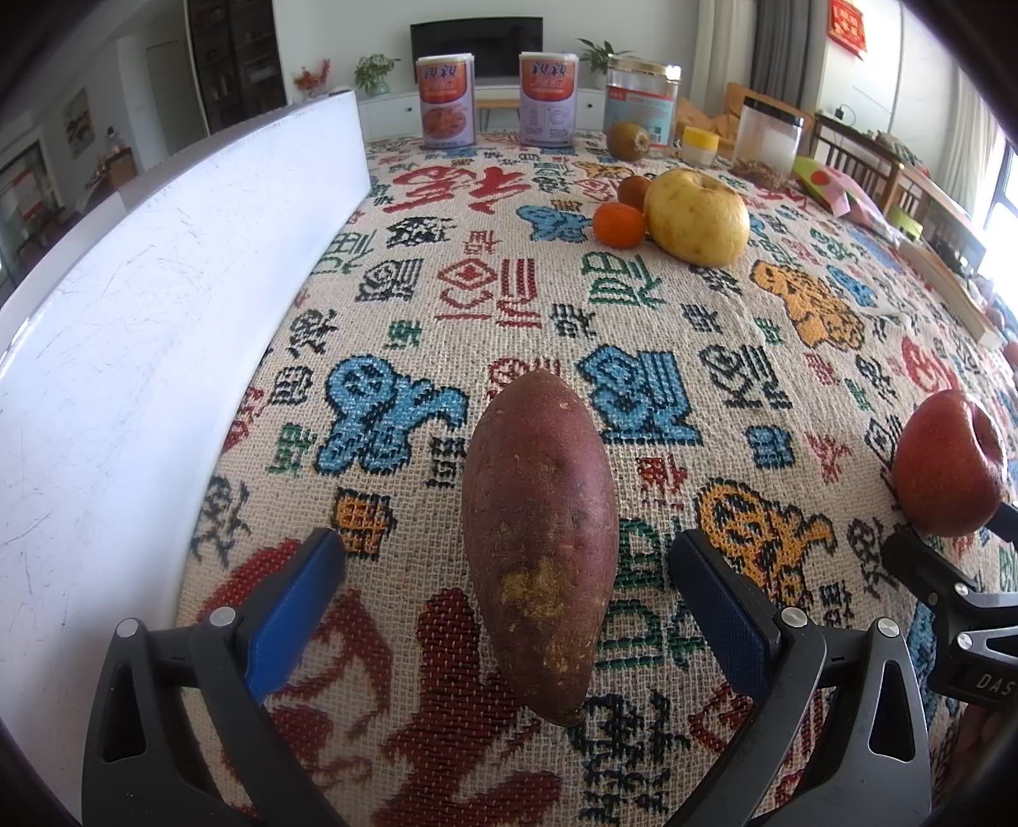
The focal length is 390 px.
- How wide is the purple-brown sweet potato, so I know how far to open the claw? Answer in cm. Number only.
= 3.5
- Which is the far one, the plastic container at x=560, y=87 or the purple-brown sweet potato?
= plastic container
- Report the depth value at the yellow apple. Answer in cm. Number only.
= 17.7
